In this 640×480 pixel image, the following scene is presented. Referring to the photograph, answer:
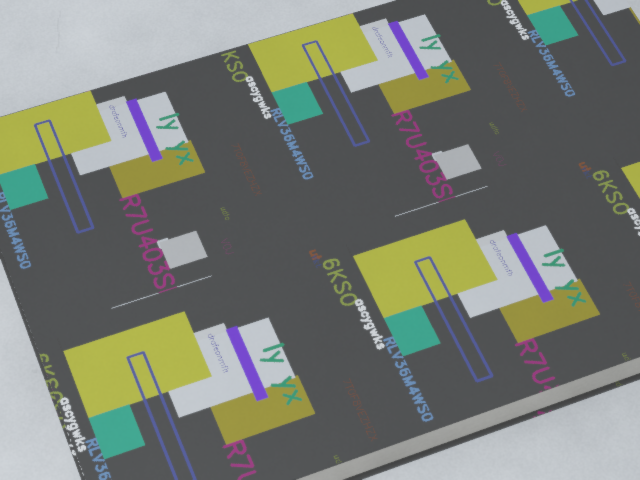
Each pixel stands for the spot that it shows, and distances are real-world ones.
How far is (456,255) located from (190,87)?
9.8 cm

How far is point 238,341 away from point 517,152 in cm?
10.5

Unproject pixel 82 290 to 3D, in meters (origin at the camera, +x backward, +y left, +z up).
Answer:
(-0.498, 0.066, -0.014)

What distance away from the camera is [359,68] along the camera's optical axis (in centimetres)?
54.5

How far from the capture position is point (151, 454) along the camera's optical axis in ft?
1.543

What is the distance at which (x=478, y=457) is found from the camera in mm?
489

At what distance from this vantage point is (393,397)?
48.2 centimetres

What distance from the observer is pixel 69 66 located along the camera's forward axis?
563mm

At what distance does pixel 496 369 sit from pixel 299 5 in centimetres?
15.5

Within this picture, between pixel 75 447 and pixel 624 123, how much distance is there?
191mm

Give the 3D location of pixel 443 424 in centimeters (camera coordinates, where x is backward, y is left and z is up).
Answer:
(-47.7, -3.3, -4.9)

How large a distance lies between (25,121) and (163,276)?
0.070 m

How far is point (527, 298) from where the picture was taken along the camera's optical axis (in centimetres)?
50.0

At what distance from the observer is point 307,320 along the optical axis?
1.623 ft

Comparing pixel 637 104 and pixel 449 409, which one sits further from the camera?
pixel 637 104

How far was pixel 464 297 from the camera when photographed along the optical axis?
0.500 meters

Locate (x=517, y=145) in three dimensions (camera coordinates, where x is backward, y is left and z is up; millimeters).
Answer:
(-530, -59, 28)

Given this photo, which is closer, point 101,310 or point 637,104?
point 101,310

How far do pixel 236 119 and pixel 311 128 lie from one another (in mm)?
23

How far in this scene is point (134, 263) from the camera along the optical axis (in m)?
0.504
